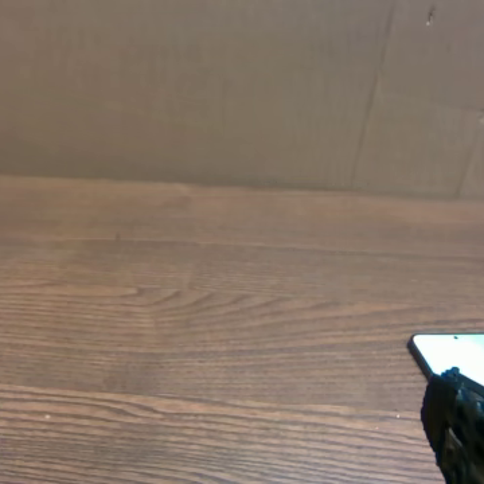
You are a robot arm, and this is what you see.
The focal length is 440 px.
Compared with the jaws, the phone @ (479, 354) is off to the right.
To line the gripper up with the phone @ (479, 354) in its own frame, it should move 214 millimeters right and 148 millimeters down.
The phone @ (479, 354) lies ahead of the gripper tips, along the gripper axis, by 188 millimeters.
